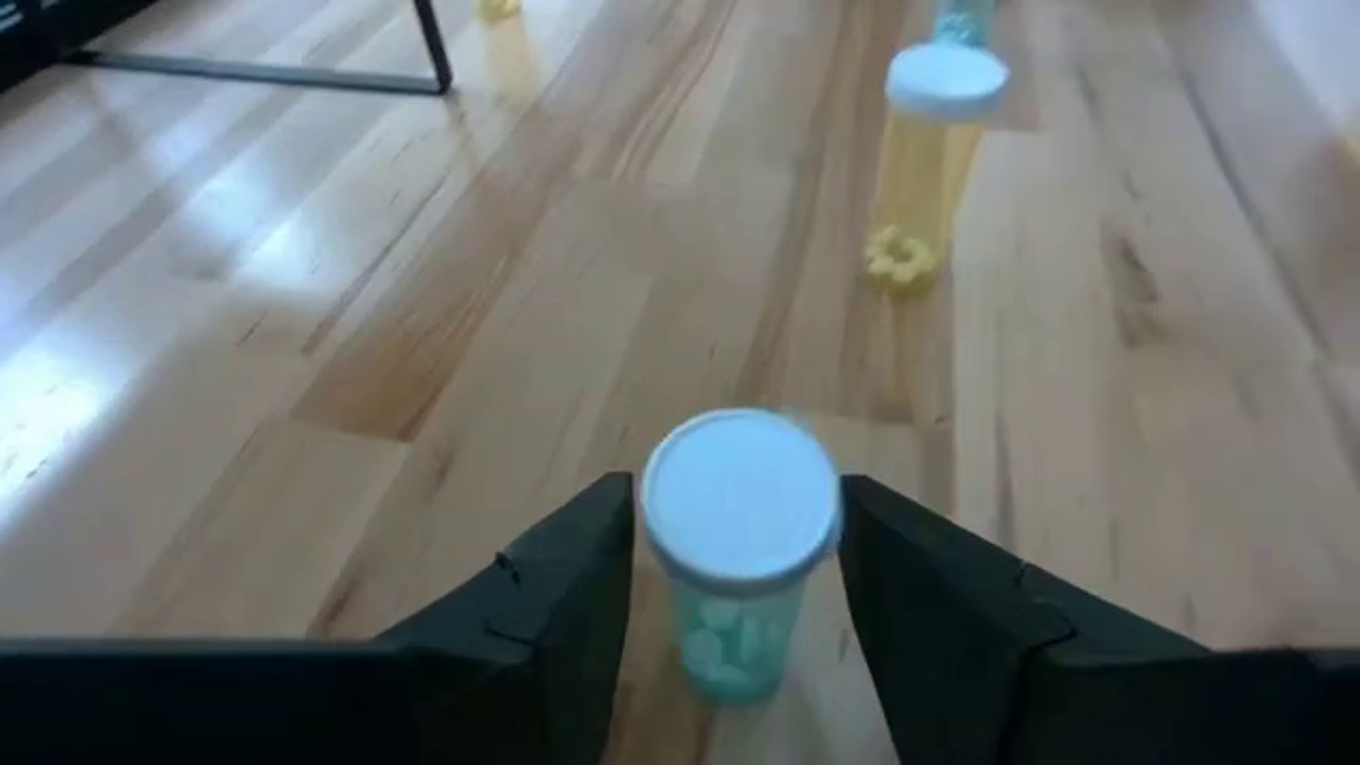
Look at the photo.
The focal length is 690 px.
**Question:** In this image, is the white cap near 738,477 narrower than 4 cm? Return a boolean.
**Answer:** True

**Question:** what depth is the yellow bottle near 946,77 at
**Answer:** 15.9 cm.

**Question:** How far into the scene is the white cap near 738,477, counting from the camera?
**Answer:** 8.4 cm.

**Question:** Based on this photo, what's the distance between the yellow bottle near 946,77 and the white cap near 738,477?
**Answer:** 12.5 cm.

